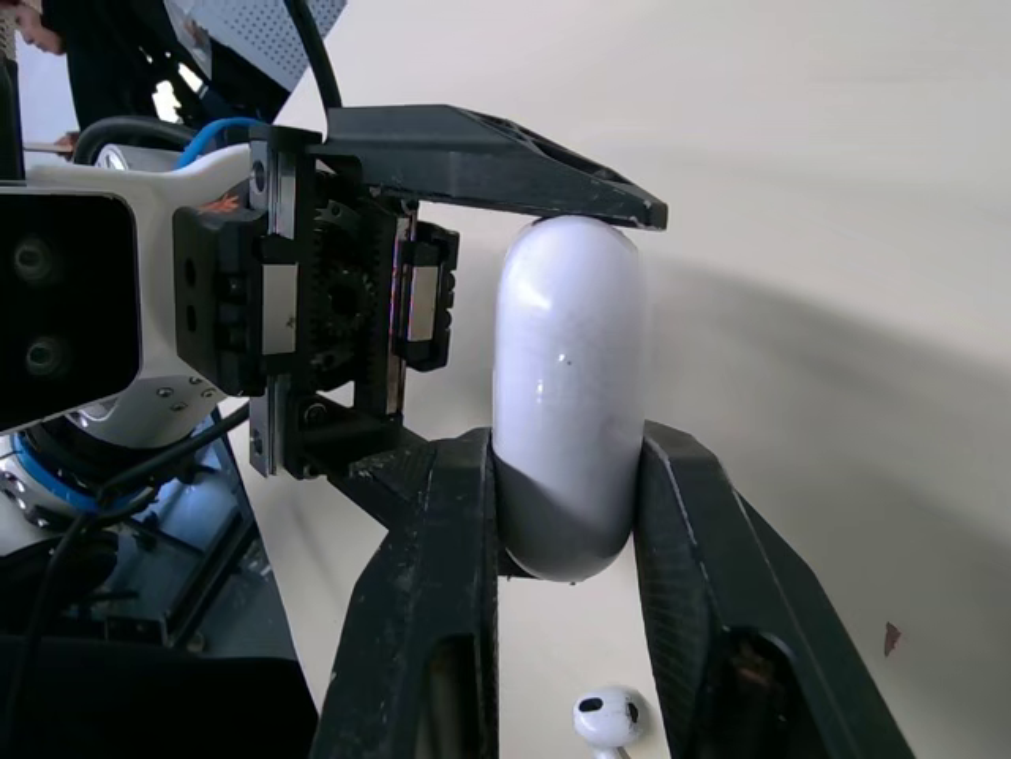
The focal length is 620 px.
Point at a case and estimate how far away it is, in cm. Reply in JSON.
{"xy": [571, 364], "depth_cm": 7.7}
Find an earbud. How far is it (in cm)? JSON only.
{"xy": [610, 720], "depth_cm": 15.8}
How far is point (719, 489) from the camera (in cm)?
7.2
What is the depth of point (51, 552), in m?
0.266
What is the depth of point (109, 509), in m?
0.264
